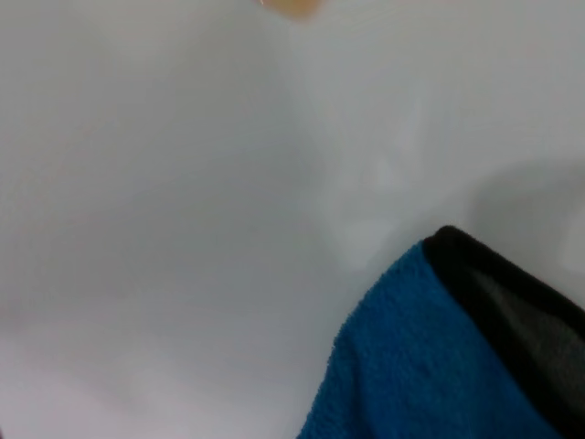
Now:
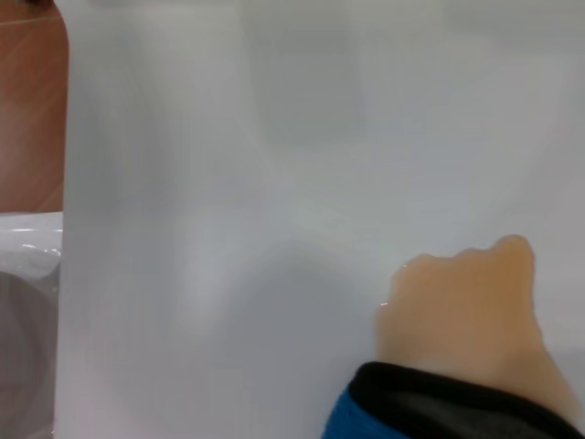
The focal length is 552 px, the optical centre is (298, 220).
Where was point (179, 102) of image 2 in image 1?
out of view
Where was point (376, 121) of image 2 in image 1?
out of view
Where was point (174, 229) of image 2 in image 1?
out of view
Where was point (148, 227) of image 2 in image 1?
out of view
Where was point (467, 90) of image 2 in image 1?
out of view
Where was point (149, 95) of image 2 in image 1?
out of view
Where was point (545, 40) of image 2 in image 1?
out of view
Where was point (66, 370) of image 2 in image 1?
out of view
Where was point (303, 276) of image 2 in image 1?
out of view
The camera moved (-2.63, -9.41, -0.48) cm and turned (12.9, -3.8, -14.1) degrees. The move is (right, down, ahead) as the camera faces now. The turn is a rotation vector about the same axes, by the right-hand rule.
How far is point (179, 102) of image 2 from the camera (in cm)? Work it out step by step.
Same point in image 1: out of view, so can't triangulate
Depth ≈ 22.6 cm
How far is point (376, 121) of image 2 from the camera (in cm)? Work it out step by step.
Same point in image 1: out of view, so can't triangulate
Depth ≈ 21.7 cm
